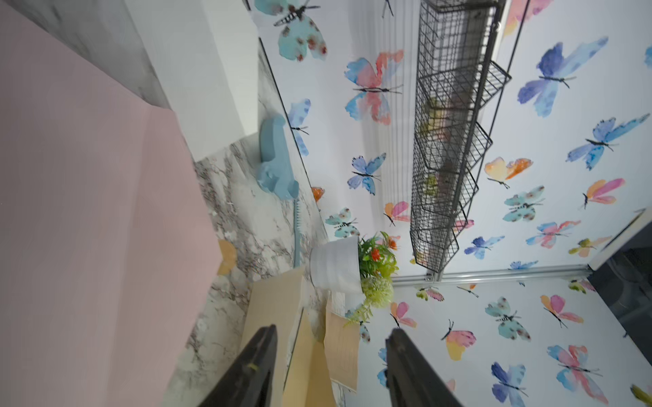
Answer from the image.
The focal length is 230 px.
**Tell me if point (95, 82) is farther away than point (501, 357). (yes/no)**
No

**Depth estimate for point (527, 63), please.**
Approx. 17.3 in

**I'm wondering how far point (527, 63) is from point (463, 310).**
Approx. 32.2 in

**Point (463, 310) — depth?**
Approx. 36.0 in

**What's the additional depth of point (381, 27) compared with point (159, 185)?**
Approx. 9.3 in

